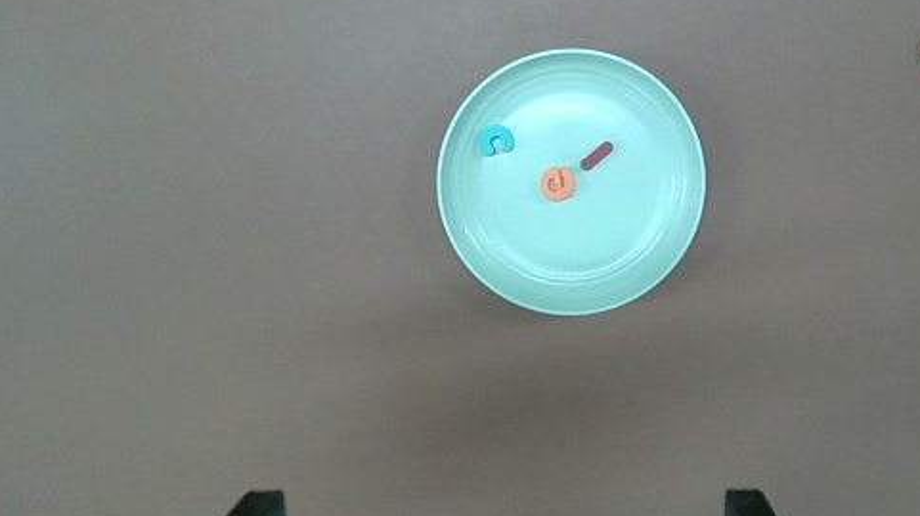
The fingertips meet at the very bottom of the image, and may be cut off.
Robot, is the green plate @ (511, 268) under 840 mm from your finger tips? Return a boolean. true
